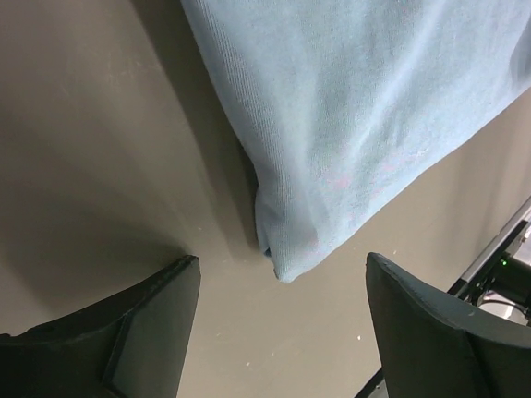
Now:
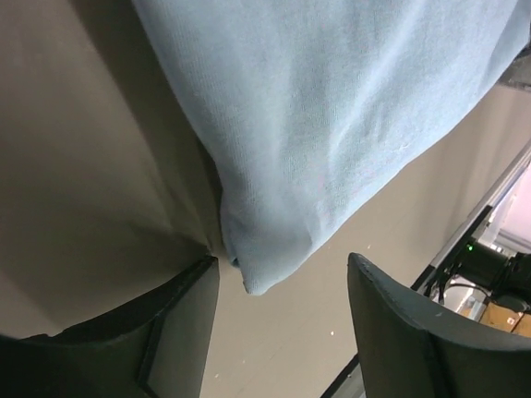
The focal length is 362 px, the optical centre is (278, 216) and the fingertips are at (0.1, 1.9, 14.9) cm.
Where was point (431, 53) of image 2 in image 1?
[444, 66]
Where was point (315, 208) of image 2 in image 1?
[338, 205]
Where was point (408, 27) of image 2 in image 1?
[421, 44]
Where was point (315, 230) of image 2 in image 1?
[338, 225]
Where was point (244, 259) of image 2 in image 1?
[275, 247]
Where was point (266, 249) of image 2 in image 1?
[294, 238]
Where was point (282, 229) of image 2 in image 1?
[308, 221]
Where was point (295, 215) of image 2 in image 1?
[320, 209]
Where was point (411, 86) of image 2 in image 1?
[426, 96]
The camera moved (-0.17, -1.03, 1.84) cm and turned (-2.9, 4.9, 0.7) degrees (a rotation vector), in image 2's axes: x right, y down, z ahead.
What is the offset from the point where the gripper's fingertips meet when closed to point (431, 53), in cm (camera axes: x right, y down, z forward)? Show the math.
Match in image 1: (444, 66)
Lens distortion: small
With the camera's turn undone = (444, 66) rotated by (2.9, -4.9, -0.7) degrees = (409, 48)
Parallax in x = 409 − 431 = -22 px
Pixels from centre = 409 − 278 = 131 px
Depth = (focal length × move right − pixels from centre × move ahead) ÷ parallax = (362 × (-0.17) − 131 × 1.84) ÷ (-22) = (-61.54 − 241.04) ÷ (-22) = -302.58 ÷ (-22) = 13.8 cm
Right of the camera ≈ 5.9 cm
Down from the camera ≈ -6.3 cm
From the fingertips = (right, down, depth) − fingertips = (5.9, -6.3, 13.8) − (0.1, 1.9, 14.9) = (5.8, -8.2, -1.1) cm
Between the fingers? no
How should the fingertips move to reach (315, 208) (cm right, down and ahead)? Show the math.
Match in image 1: (338, 205)
Lens distortion: small
With the camera's turn undone = (338, 205) rotated by (2.9, -4.9, -0.7) degrees = (306, 186)
Parallax in y = 186 − 208 = -22 px
Pixels from centre = 186 − 216 = -30 px
Depth = (focal length × move down − pixels from centre × move ahead) ÷ parallax = (362 × (-1.03) − (-30) × 1.84) ÷ (-22) = (-372.86 − (-55.2)) ÷ (-22) = -317.66 ÷ (-22) = 14.4 cm
Right of the camera = (x − centre x) × depth ÷ focal length = (315 − 278) × 14.4 ÷ 362 = 1.5 cm
Down from the camera = (y − centre y) × depth ÷ focal length = (208 − 216) × 14.4 ÷ 362 = -0.3 cm
From the fingertips = (right, down, depth) − fingertips = (1.5, -0.3, 14.4) − (0.1, 1.9, 14.9) = (1.4, -2.2, -0.5) cm
Between the fingers? maybe
